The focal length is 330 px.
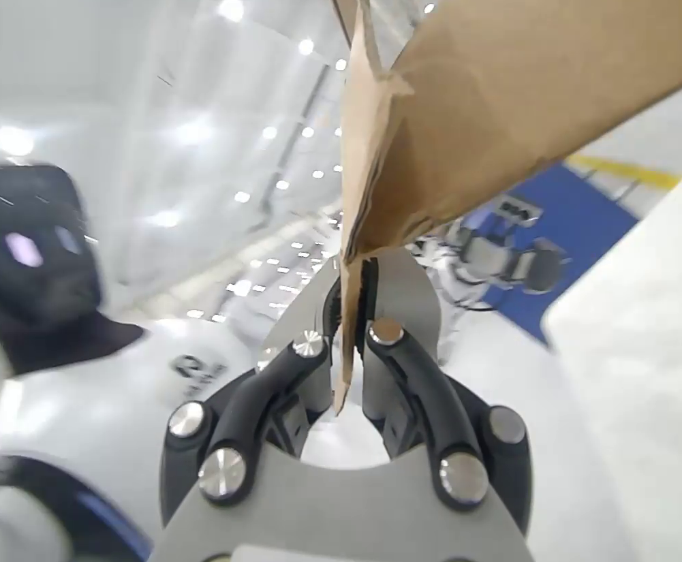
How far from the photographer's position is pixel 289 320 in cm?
10.2

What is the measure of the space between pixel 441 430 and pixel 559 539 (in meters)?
1.482

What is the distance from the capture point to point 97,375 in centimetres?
36.8

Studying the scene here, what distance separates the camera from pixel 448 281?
53.4 centimetres

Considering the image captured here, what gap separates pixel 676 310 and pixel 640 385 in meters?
0.124

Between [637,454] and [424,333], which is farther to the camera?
[637,454]

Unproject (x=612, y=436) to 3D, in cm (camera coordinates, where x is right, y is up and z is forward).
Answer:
(35.3, -20.2, 42.7)

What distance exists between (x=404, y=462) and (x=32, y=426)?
0.426 meters

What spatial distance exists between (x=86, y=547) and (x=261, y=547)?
404mm

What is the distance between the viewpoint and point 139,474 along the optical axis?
1.046 ft

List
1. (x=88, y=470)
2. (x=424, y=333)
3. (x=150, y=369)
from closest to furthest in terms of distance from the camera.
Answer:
(x=424, y=333)
(x=88, y=470)
(x=150, y=369)

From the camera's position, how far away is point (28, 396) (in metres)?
0.349

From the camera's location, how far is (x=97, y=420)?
1.077ft

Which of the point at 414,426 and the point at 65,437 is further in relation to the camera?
the point at 65,437

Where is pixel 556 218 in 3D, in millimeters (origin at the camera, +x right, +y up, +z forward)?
(820, 237, 1220)

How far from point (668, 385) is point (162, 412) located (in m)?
0.598

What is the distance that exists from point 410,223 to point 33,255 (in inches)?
19.26

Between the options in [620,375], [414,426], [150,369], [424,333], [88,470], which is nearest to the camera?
[414,426]

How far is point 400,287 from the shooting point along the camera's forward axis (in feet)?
0.339

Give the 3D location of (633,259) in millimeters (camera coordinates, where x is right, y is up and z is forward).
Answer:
(537, 39, 587)

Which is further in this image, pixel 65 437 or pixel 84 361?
pixel 84 361

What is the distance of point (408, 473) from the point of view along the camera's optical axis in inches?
2.49

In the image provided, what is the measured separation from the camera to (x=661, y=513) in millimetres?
327
